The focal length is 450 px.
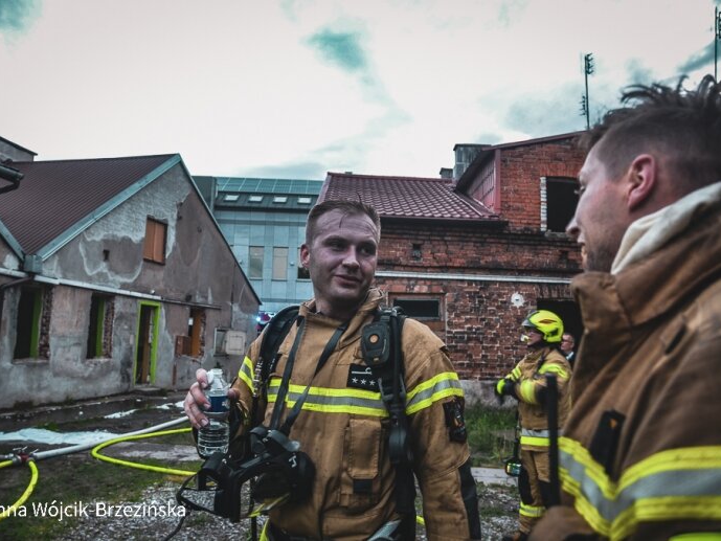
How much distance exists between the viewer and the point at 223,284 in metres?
19.2

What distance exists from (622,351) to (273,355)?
1710 millimetres

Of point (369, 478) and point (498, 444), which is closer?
point (369, 478)

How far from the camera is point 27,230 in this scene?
11613mm

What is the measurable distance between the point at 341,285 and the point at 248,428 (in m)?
0.90

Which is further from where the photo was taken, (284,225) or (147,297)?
(284,225)

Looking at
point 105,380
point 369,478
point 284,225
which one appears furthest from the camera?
point 284,225

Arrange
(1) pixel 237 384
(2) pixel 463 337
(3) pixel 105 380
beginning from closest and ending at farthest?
(1) pixel 237 384 < (2) pixel 463 337 < (3) pixel 105 380

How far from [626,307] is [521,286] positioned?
10.1m

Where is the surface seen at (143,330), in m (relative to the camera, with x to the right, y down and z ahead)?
(-7.20, 1.98, 14.93)

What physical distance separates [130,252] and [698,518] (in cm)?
1515

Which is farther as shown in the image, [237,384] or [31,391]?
[31,391]

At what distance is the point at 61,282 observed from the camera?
11.2 metres

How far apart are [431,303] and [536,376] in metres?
5.33

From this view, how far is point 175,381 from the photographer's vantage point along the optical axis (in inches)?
622

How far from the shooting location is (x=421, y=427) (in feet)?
6.72

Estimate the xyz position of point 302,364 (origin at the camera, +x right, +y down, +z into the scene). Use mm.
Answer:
(-283, 462, 2217)

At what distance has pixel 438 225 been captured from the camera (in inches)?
421

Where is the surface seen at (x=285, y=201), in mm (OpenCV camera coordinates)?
(-5531, -5056, 33081)

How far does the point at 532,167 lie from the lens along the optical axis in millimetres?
11053

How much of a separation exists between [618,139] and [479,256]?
9569 millimetres

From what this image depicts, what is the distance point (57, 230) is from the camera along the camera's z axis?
1155 centimetres

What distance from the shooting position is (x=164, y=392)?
46.1ft
